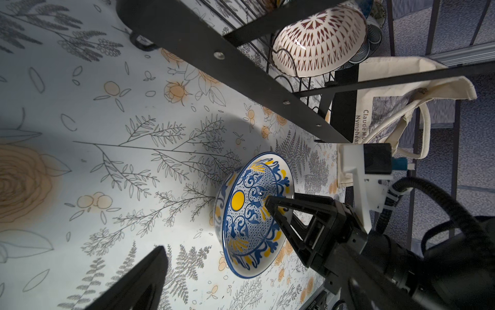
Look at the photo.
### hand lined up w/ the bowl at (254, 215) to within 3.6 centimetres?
No.

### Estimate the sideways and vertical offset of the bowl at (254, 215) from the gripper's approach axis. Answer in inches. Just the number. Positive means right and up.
0.2, -3.2

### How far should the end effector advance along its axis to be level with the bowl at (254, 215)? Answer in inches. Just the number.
4.2

